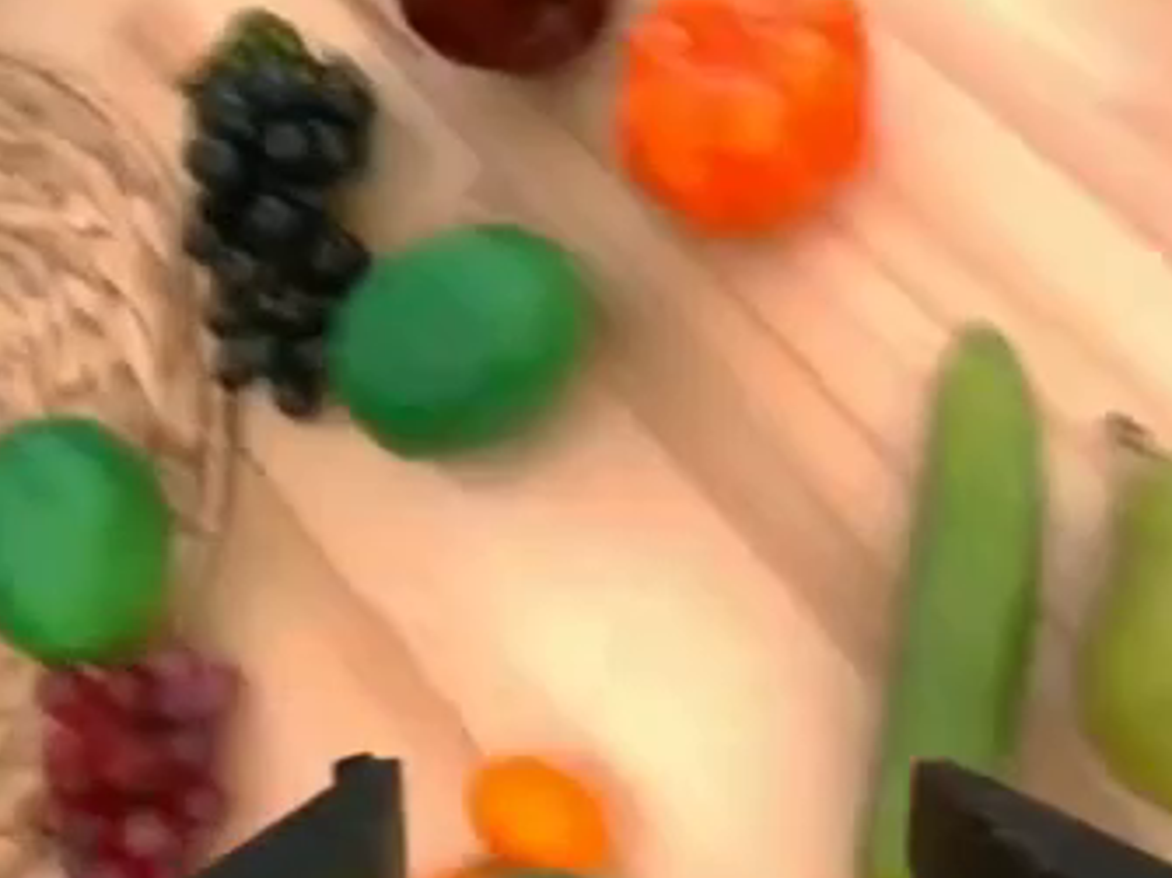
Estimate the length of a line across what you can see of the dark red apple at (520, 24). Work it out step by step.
Physical size: about 6.3 cm
Endpoints: (407, 24), (603, 24)
Size in the image = 603 - 407 = 196 px
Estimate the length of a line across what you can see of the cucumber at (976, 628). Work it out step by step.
Physical size: about 3.6 cm
Endpoints: (900, 617), (1035, 637)
Size in the image = sqrt((1035 - 900)^2 + (637 - 617)^2) = 136 px
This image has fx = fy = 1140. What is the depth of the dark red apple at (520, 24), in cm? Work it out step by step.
Distance from the camera = focal length * physical size / size in the image = 1140 * 6.3 / 196 = 36.6 cm
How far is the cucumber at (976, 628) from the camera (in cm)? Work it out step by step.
Distance from the camera = focal length * physical size / size in the image = 1140 * 3.6 / 136 = 30.2 cm
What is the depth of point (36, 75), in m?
0.466
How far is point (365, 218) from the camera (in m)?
0.417
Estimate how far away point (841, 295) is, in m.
0.357
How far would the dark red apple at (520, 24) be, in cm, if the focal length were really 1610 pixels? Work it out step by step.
Distance from the camera = focal length * physical size / size in the image = 1610 * 6.3 / 196 = 51.8 cm
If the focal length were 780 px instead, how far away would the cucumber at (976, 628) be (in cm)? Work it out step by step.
Distance from the camera = focal length * physical size / size in the image = 780 * 3.6 / 136 = 20.6 cm
